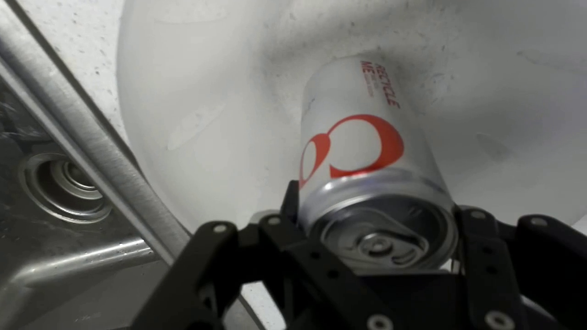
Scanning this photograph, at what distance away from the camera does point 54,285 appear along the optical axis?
0.484m

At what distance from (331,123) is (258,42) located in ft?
0.263

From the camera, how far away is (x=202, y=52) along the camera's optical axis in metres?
0.195

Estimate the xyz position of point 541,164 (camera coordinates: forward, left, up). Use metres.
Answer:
(0.236, -0.173, -0.002)

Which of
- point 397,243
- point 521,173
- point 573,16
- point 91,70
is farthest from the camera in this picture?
point 521,173

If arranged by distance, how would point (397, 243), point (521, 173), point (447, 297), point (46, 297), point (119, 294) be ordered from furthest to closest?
1. point (46, 297)
2. point (119, 294)
3. point (521, 173)
4. point (397, 243)
5. point (447, 297)

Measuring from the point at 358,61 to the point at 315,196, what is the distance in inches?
3.70

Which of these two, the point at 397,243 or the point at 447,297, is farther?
the point at 397,243

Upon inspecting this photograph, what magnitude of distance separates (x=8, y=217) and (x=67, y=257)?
0.094m

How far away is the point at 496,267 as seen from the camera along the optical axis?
0.086m

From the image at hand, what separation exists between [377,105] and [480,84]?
0.098 meters

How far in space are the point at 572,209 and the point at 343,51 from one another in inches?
8.60

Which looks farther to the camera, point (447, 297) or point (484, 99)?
point (484, 99)

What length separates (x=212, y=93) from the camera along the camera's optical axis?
20.5 cm

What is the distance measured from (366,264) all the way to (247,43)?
5.39 inches

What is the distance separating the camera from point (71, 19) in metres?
0.193

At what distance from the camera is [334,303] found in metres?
0.075

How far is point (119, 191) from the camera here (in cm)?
26.4

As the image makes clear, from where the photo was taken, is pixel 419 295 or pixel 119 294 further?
pixel 119 294

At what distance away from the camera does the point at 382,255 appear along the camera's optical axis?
132mm

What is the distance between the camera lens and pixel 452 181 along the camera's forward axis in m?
0.247

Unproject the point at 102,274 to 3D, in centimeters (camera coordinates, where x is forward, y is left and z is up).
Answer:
(46.8, 27.2, -15.8)

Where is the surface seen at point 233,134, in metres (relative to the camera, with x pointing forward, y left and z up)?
(0.219, 0.041, 0.017)
